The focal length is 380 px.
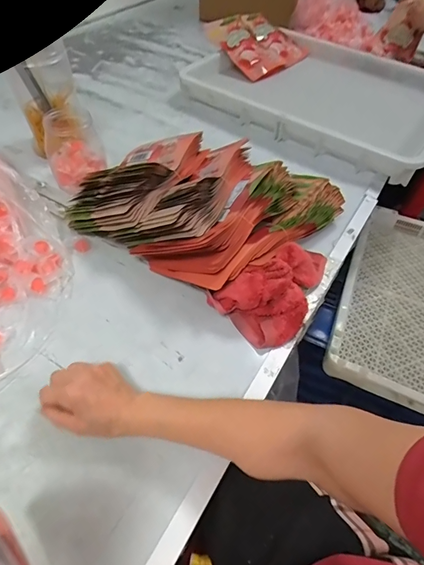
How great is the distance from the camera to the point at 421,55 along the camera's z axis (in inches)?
46.60

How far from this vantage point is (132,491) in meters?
0.419

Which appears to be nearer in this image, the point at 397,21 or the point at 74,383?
the point at 74,383

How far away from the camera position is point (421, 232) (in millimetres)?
978

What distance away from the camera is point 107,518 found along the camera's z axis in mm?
404

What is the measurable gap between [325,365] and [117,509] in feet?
1.531

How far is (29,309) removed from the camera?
1.823ft

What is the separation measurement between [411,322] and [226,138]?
0.580 metres

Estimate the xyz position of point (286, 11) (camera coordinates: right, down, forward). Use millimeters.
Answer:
(228, -830, 1157)

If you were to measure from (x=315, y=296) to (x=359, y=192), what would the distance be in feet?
0.994

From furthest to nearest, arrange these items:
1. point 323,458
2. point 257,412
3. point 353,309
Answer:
point 353,309 → point 257,412 → point 323,458

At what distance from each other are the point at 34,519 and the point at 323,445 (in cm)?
30.4

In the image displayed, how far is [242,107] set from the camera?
88.4cm

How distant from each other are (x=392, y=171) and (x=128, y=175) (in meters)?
0.521

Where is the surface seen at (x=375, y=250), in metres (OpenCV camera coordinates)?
(0.410, -0.080, 0.952)

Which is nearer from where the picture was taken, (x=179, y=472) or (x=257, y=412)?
(x=257, y=412)

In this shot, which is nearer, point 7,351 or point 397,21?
point 7,351

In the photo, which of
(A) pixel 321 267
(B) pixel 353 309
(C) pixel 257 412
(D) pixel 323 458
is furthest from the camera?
(B) pixel 353 309

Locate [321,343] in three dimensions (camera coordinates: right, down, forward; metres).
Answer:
(0.234, 0.130, 0.806)

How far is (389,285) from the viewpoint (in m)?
0.877

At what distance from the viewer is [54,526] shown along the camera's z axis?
15.39 inches

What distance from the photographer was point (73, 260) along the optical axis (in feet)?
2.028

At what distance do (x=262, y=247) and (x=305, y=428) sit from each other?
0.273m
